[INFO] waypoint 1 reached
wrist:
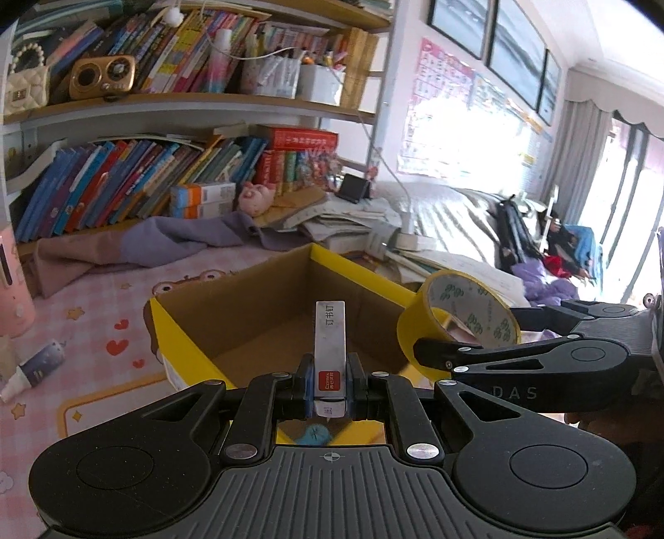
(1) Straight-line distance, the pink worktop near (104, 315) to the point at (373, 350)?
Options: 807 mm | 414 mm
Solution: 414 mm
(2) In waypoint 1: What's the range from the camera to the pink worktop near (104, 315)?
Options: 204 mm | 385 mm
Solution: 385 mm
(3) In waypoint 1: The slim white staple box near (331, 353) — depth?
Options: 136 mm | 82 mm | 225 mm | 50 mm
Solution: 136 mm
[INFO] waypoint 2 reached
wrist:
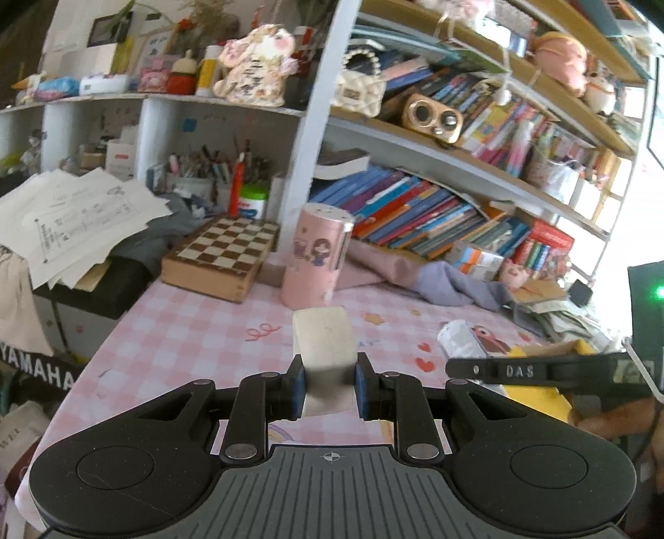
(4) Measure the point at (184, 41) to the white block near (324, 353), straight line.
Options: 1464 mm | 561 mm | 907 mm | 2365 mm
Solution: 907 mm
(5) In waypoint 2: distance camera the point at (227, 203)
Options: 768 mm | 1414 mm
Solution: 768 mm
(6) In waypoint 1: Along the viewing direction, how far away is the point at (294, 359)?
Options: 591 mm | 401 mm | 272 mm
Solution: 401 mm
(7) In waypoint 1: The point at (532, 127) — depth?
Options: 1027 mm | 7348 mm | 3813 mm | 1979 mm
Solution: 1979 mm
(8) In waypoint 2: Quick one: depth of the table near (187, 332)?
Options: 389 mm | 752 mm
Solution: 389 mm
